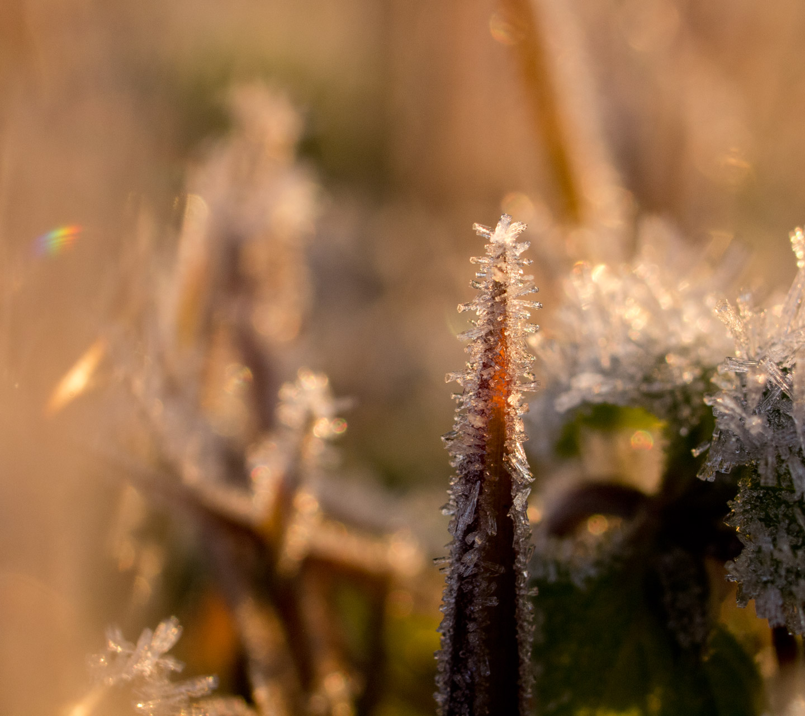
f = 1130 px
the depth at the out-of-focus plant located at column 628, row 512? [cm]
Approximately 7.6 centimeters
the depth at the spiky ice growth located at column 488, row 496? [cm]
Approximately 6.2 centimeters
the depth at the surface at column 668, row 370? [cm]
Approximately 7.3 centimeters
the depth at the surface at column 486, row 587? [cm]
Approximately 6.3 centimeters
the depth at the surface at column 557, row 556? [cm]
Approximately 7.6 centimeters
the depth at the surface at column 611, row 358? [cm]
Approximately 7.5 centimeters
